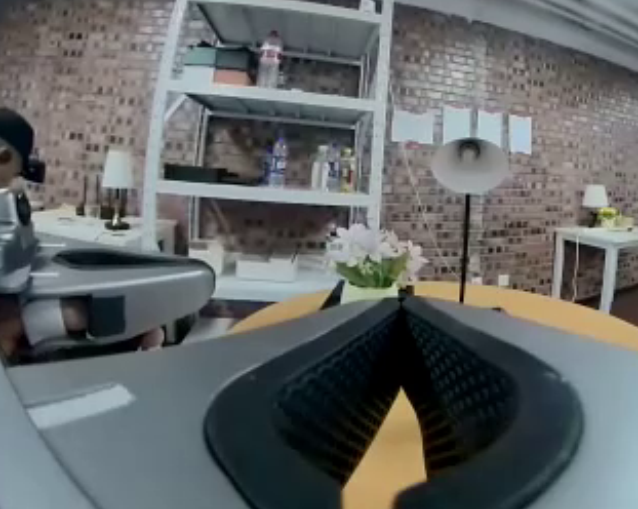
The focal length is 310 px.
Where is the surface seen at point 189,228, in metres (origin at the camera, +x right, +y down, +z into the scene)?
(-0.758, -0.121, 1.859)

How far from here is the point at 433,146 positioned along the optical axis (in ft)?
5.929

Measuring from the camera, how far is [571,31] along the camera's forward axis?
1554mm

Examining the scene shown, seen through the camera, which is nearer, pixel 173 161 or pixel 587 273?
pixel 173 161

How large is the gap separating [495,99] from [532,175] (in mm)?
652

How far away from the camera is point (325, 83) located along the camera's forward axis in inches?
66.59

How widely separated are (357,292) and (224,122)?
1.533m

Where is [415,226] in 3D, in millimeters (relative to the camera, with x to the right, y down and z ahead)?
(611, -159, 1937)

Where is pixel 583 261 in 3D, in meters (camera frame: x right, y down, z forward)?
(2.157, 0.225, 2.063)

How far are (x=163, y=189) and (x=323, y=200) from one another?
0.654m

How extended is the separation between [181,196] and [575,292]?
9.708ft

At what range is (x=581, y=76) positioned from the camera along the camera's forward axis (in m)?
1.664

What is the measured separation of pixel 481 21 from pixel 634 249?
2677 mm

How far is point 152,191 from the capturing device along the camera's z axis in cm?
124.3

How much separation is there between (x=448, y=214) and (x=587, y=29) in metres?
2.250

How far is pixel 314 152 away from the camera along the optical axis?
1.804 metres

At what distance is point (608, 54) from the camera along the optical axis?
1.591 meters

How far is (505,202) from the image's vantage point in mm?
1916

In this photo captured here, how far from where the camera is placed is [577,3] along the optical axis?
3.912ft

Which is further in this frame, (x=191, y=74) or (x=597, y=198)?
(x=597, y=198)
